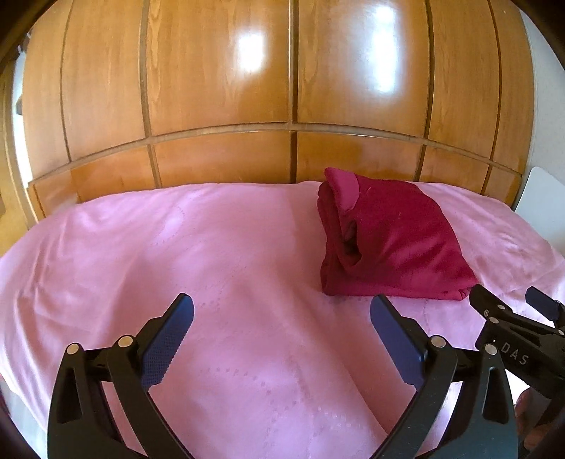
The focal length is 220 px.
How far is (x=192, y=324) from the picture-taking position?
0.208 metres

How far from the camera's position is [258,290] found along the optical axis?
0.817 feet

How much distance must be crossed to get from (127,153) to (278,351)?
2.217 feet

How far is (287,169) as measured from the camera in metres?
0.565

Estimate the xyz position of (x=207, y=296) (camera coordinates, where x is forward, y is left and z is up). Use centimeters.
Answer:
(24.2, 8.9, -7.3)

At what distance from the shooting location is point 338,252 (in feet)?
0.791

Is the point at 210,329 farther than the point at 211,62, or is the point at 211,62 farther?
the point at 211,62

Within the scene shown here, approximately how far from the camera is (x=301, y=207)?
15.94 inches

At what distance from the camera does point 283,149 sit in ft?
1.749

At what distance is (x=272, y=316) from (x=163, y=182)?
551 mm

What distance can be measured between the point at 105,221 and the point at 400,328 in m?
0.578

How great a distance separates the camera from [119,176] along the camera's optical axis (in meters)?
0.543

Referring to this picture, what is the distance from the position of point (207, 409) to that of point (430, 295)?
268mm

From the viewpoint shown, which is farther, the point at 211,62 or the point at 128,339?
the point at 211,62

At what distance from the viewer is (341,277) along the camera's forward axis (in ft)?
0.744

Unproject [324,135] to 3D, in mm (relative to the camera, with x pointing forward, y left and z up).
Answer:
(510, -111, 259)

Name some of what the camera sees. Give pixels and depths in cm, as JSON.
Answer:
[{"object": "pink bedspread", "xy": [177, 254], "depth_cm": 30.3}, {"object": "dark red garment", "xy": [396, 244], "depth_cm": 21.3}, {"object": "glossy wooden panelled wall", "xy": [283, 88], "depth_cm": 44.0}]

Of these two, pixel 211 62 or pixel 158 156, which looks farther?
pixel 158 156
